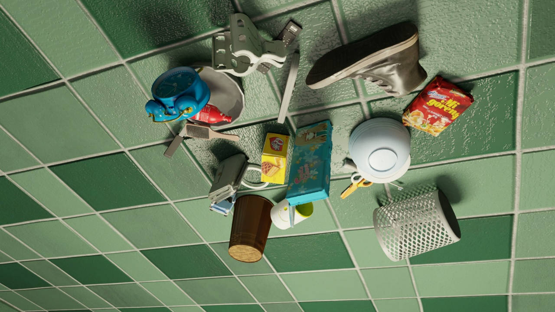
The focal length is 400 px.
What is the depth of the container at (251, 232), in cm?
120.3
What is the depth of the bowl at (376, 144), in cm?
94.3
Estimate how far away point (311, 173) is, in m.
0.89
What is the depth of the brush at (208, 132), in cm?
98.1
